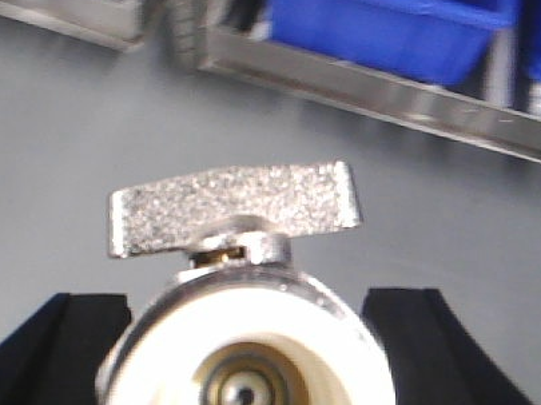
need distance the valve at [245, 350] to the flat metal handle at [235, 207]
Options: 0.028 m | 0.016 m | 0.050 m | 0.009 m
0.028 m
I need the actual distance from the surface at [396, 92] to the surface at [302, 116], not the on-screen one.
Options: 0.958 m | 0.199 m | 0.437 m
0.199 m
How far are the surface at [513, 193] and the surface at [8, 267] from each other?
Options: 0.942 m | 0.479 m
0.942 m
